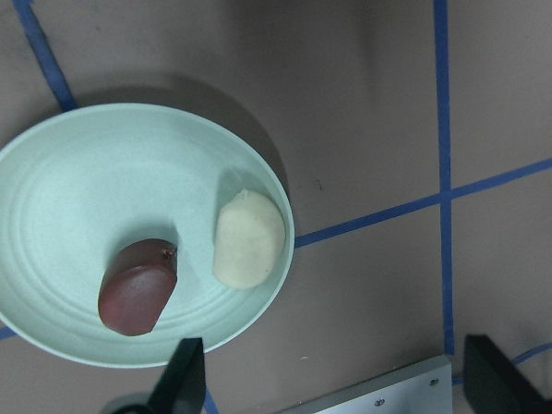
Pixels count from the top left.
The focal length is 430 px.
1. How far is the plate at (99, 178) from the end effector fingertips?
18.7 cm, roughly.
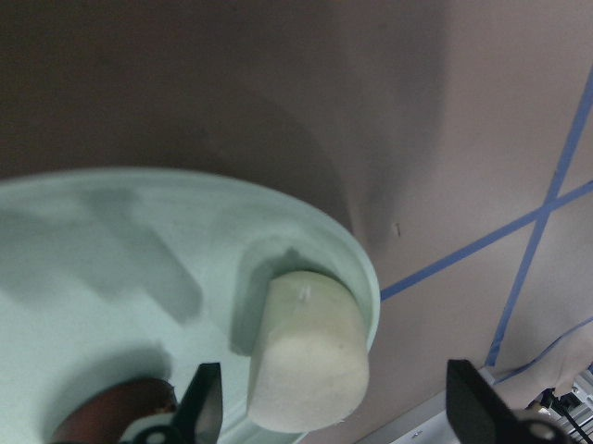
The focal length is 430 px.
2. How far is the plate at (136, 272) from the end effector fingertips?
8.1 cm, roughly.
